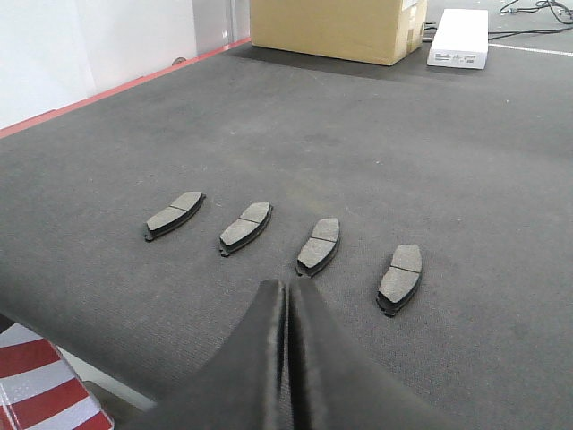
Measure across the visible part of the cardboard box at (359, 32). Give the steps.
Physical size ≈ 50.3 cm
Edges: (251, 32), (423, 32)
Apparent size = 423 - 251 = 172 px
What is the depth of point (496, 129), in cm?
82.9
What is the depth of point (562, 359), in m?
0.403
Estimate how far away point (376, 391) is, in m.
0.068
